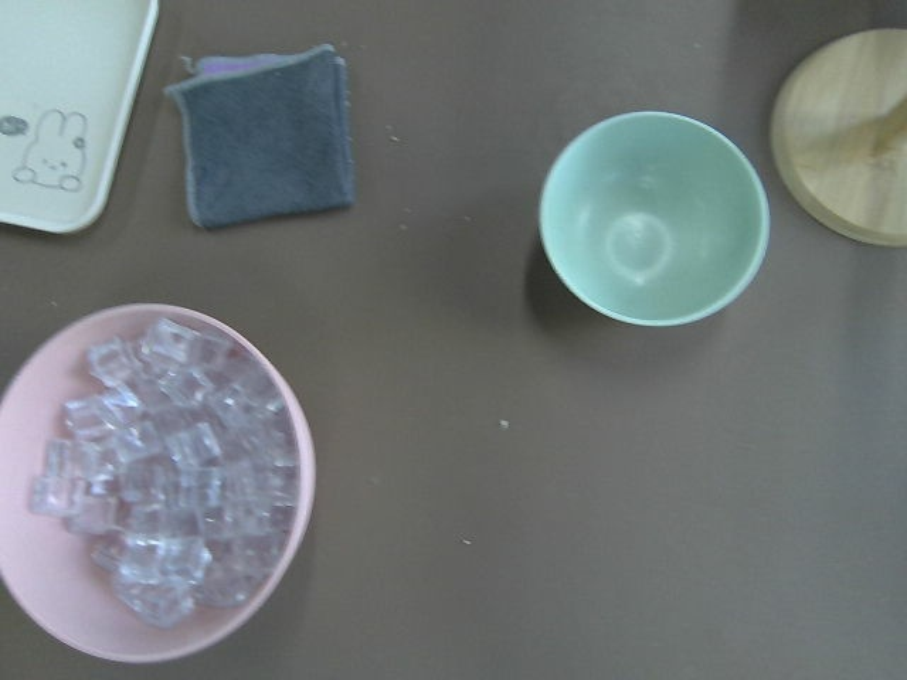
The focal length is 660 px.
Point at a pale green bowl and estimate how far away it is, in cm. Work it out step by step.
Position in the image: (654, 216)
Opposite edges: (540, 218), (768, 218)
Size in pixels = 768 − 540 = 228 px
True size ≈ 13.4 cm
Distance from the camera = focal length × true size / size in pixels = 660 × 13.4 / 228 = 38.8 cm
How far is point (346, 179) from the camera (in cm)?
46.7
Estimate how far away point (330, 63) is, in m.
0.490
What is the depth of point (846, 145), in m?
0.432
